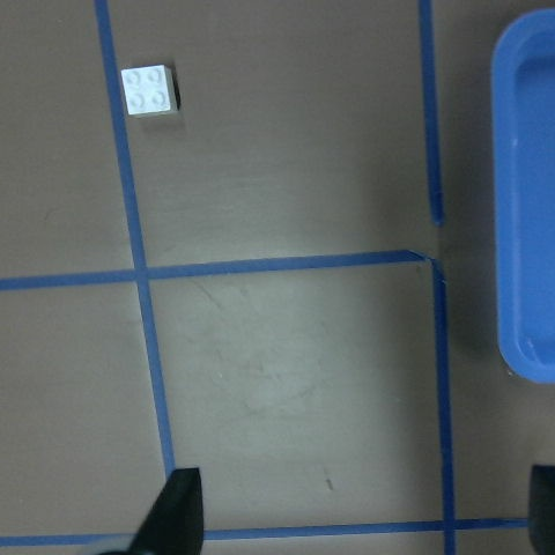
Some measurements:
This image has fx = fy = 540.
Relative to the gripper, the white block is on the left.
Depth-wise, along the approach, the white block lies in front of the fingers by 0.249 metres.
